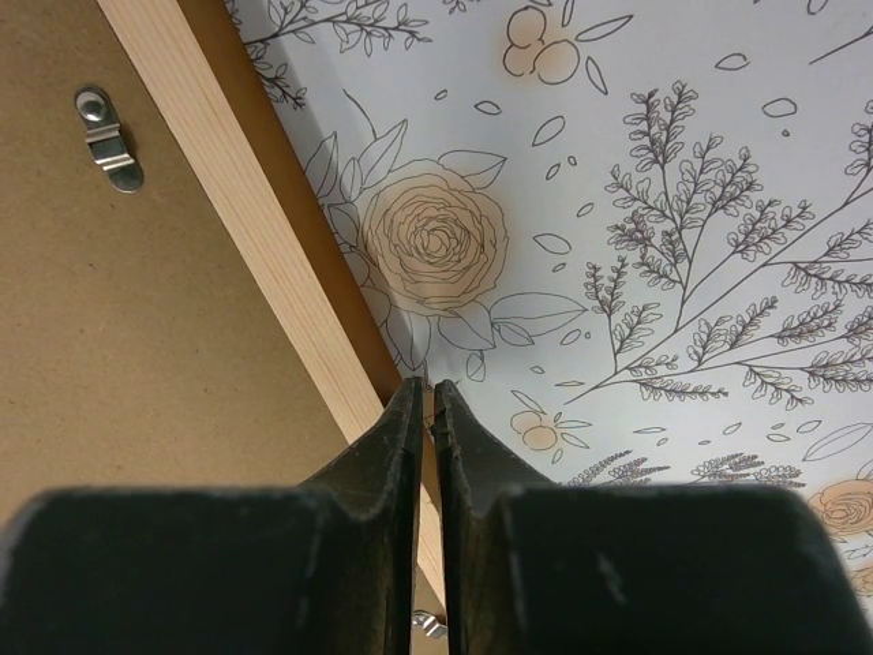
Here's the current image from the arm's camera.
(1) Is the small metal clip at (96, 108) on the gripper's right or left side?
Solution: left
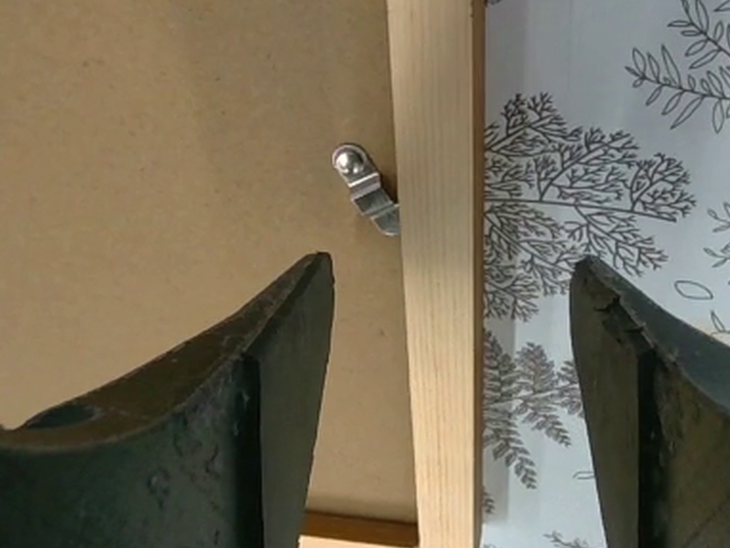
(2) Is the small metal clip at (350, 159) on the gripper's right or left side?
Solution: left
